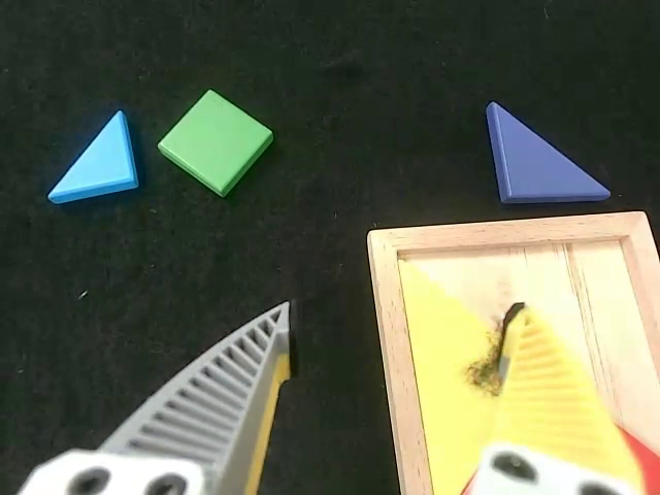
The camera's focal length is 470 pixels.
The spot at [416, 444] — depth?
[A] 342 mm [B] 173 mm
B
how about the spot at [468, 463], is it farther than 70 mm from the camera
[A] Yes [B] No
A
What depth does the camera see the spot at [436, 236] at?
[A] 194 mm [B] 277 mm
A
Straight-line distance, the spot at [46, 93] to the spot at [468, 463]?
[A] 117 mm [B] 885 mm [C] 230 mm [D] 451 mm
C
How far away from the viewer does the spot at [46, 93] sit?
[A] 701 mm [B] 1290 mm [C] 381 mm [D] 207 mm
D
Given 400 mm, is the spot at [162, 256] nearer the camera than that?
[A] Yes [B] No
A
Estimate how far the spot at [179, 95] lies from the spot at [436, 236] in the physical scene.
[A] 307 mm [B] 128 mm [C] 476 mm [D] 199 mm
B
